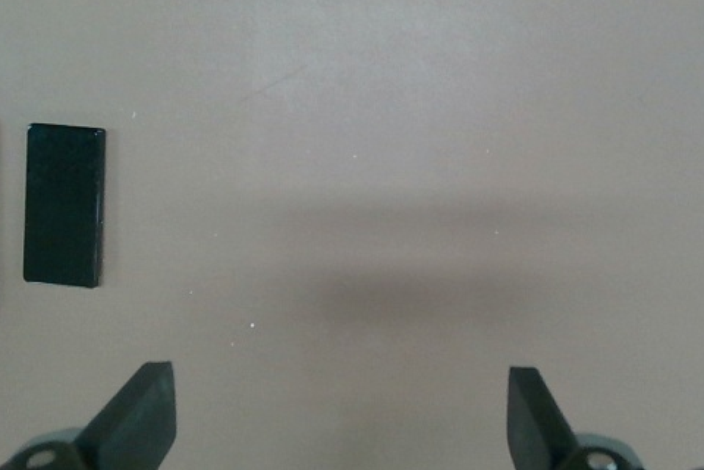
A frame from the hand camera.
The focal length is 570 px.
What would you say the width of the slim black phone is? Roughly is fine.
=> 75 millimetres
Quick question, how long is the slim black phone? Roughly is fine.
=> 155 millimetres
